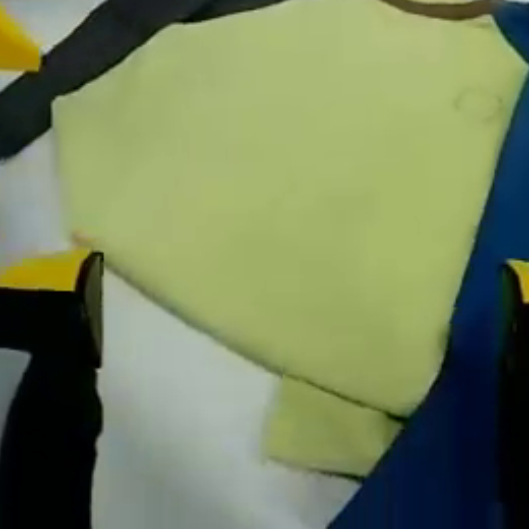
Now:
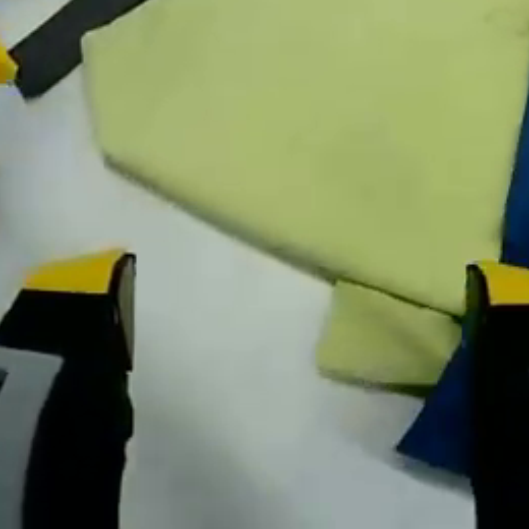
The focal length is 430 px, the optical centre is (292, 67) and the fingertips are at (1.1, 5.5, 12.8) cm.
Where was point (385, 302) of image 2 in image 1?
[324, 397]
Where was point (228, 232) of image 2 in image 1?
[183, 316]
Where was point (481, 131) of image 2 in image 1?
[438, 228]
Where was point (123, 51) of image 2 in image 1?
[93, 119]
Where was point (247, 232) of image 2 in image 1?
[199, 319]
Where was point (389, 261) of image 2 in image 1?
[333, 357]
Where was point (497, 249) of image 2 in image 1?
[442, 355]
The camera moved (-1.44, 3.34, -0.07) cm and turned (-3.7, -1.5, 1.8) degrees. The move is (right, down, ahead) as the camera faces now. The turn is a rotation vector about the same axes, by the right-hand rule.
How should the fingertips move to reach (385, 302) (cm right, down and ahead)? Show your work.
Match in image 1: (324, 397)
Lens distortion: too large to triangulate
Estimated depth ~ 14.5 cm
Right of the camera ~ 3.5 cm
Down from the camera ~ 9.0 cm
Offset = (right, down, depth) - fingertips = (3.5, 9.0, 14.5) - (1.1, 5.5, 12.8) = (2.4, 3.5, 1.7) cm
If I closed now, would that point be between the fingertips? no
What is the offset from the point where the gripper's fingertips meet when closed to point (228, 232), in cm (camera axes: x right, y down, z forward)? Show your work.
Match in image 1: (183, 316)
Lens distortion: too large to triangulate
Estimated depth ~ 18.3 cm
Right of the camera ~ -2.9 cm
Down from the camera ~ 7.5 cm
Offset = (right, down, depth) - fingertips = (-2.9, 7.5, 18.3) - (1.1, 5.5, 12.8) = (-4.0, 2.0, 5.5) cm
If I closed now, would that point be between the fingertips? no
